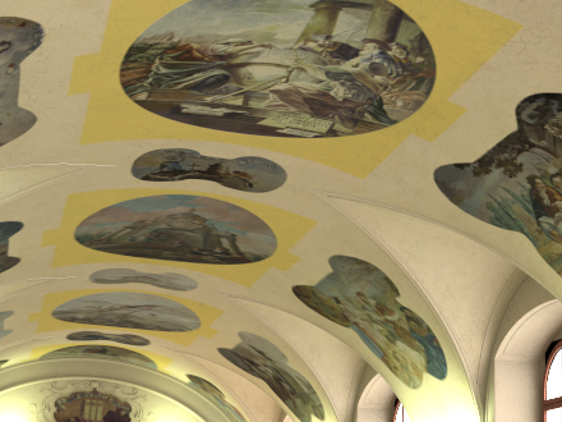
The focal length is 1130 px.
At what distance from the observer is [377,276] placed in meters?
20.3

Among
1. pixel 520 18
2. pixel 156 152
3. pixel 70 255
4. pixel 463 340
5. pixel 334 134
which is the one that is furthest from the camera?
pixel 70 255

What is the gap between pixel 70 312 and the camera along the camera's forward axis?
2864cm

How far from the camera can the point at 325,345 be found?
26696 millimetres

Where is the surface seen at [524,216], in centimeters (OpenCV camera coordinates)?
(332, 9, 1561)

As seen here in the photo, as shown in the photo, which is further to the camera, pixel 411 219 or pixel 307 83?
pixel 411 219

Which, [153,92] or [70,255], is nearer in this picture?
[153,92]

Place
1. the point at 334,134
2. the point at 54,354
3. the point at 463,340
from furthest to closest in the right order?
1. the point at 54,354
2. the point at 463,340
3. the point at 334,134

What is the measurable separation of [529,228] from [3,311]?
1454cm

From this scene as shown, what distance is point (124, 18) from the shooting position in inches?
485

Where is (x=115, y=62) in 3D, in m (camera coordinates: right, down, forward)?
(-1.96, -1.75, 13.43)

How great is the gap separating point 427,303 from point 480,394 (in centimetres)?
199

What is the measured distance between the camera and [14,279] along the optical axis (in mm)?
23312

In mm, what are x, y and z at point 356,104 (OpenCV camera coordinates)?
(977, -1369, 14740)

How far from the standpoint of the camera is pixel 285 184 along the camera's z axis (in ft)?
59.2

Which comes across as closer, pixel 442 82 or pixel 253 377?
pixel 442 82

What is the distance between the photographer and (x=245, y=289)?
24.5 metres

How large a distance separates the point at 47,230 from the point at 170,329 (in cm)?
1038

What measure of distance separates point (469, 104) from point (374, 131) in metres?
1.81

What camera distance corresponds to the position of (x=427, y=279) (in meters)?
19.5

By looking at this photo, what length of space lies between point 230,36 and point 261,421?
2313cm

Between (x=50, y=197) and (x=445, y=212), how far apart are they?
631cm

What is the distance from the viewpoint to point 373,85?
46.4 feet
